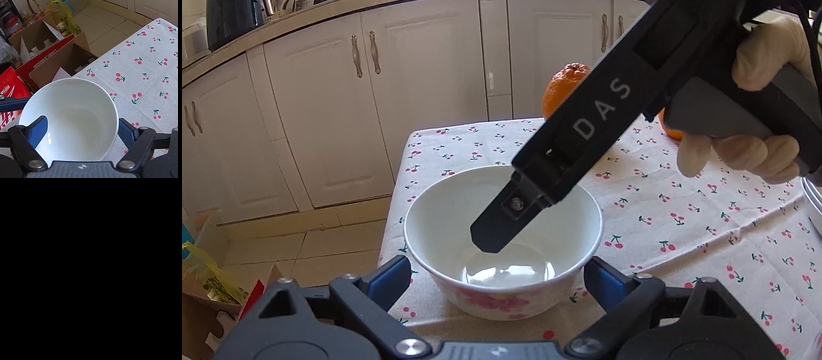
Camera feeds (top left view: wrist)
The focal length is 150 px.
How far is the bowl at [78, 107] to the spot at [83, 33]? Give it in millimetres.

530

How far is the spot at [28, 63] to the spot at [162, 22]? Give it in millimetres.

539

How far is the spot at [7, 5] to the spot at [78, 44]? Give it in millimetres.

871

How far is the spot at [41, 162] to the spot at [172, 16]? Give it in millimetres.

1034

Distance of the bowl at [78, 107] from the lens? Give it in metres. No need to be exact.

0.17

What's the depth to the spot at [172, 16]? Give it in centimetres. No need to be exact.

79

